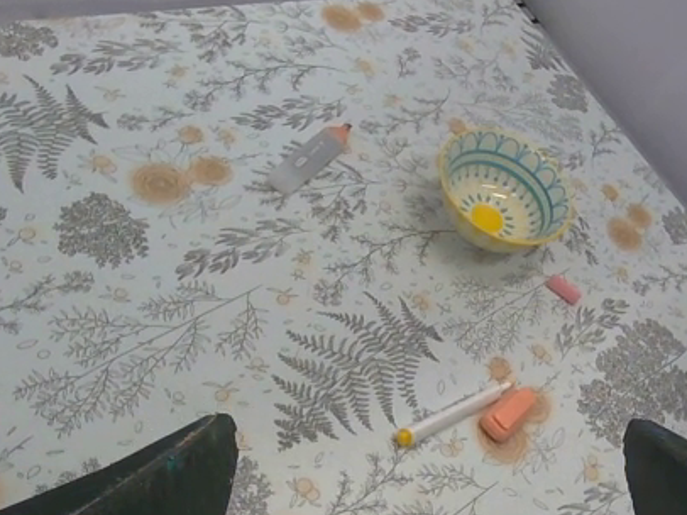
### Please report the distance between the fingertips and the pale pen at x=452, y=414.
32.9 cm

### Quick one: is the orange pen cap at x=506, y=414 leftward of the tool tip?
No

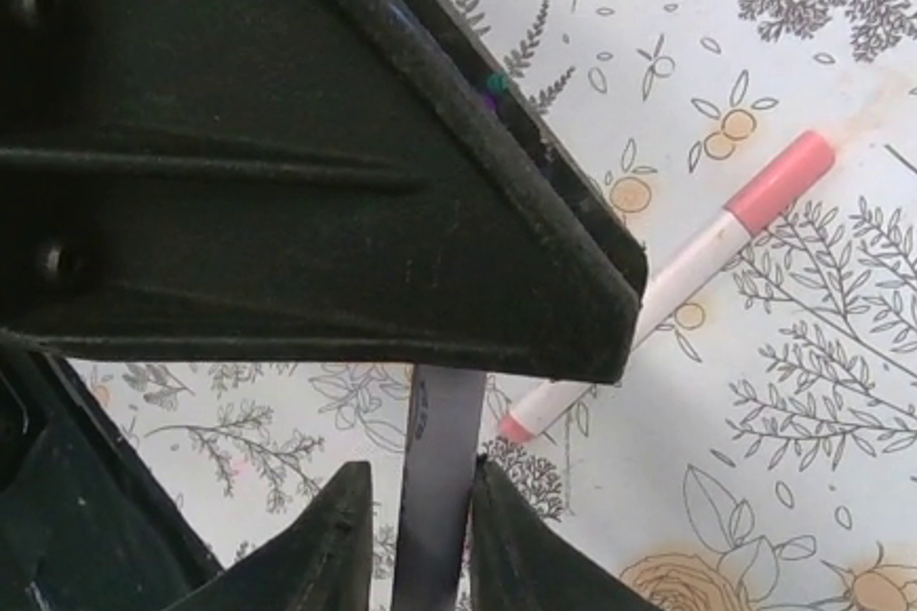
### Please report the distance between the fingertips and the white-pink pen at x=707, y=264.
13.1 cm

